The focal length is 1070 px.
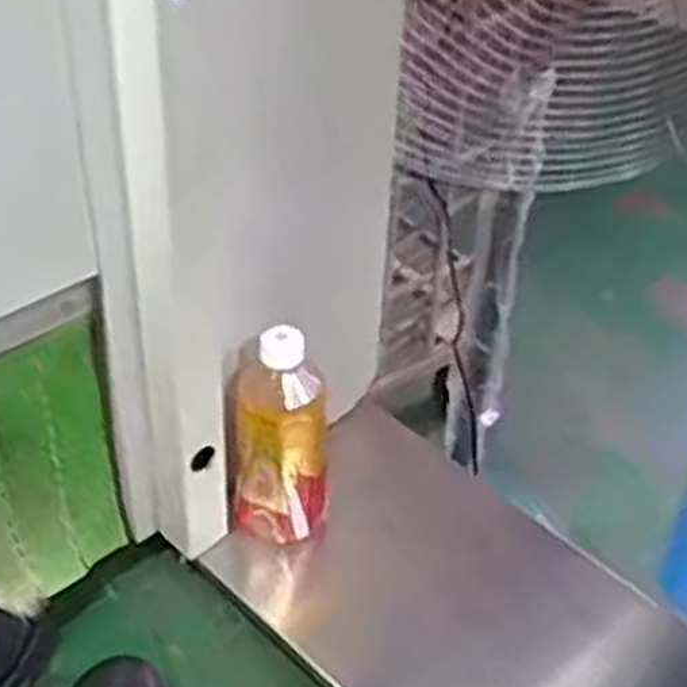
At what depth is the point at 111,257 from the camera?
680 mm

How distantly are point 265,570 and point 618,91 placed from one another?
637 millimetres

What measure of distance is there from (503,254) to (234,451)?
0.71 metres

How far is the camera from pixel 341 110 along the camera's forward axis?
74.2 centimetres

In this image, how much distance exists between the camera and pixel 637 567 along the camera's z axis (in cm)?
201.0

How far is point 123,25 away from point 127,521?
1.263ft

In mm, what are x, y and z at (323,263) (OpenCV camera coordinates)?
(-15, -57, 781)

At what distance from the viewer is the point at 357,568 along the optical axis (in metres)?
0.83

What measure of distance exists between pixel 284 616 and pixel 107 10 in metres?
0.45

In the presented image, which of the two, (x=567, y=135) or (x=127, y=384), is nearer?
(x=127, y=384)

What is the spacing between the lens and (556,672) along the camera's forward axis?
0.76 m

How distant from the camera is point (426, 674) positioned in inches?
29.93

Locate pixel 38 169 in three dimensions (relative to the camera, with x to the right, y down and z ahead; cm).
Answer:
(-24.4, -13.8, 85.5)

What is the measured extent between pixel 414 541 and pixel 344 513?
6.2 cm

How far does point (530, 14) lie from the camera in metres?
1.13

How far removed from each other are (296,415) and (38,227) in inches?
10.66

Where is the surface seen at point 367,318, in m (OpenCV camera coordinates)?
(0.017, -0.018, 0.826)

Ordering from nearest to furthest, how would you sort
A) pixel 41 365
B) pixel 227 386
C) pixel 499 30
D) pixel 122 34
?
pixel 122 34, pixel 41 365, pixel 227 386, pixel 499 30

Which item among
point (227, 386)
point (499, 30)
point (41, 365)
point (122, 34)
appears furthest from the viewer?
point (499, 30)

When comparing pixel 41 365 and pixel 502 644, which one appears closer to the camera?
pixel 41 365

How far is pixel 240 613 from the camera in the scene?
801 millimetres

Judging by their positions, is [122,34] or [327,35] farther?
[327,35]

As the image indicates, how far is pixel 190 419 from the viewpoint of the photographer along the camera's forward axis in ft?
2.48
